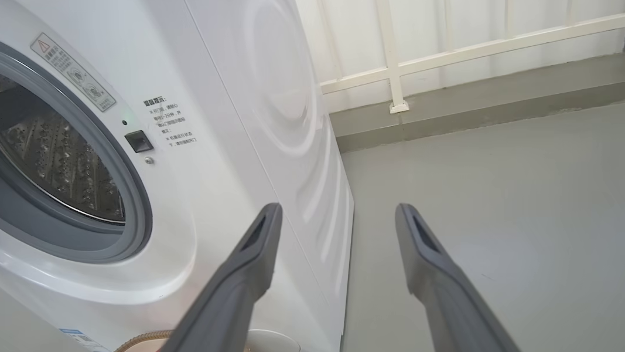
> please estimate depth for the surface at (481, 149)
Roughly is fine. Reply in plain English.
Roughly 964 mm.
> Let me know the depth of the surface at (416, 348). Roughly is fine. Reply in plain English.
Roughly 508 mm from the viewpoint.
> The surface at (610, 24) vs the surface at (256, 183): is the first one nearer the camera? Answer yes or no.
No.
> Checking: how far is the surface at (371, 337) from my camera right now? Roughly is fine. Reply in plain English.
It's about 552 mm away.
